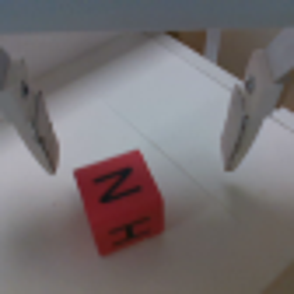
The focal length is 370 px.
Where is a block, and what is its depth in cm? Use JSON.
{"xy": [127, 204], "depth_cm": 15.5}
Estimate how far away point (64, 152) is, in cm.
22.4
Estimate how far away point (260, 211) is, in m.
0.198
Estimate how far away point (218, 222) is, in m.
0.196
